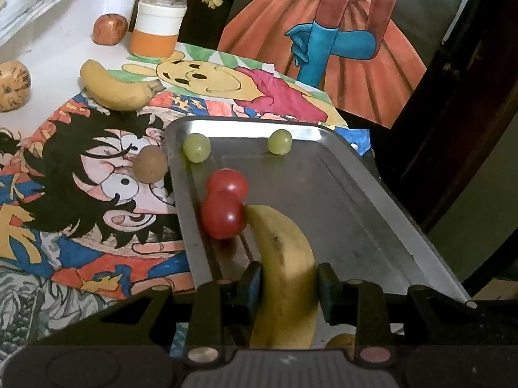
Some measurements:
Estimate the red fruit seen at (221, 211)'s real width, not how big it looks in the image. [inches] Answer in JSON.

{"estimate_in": 1.1}

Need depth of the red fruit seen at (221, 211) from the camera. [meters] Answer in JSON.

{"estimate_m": 0.183}

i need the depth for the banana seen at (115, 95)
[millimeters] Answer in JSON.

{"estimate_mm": 241}

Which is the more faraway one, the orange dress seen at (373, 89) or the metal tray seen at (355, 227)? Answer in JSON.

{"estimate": "orange dress"}

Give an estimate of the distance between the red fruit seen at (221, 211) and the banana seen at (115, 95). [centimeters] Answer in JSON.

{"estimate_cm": 17.8}

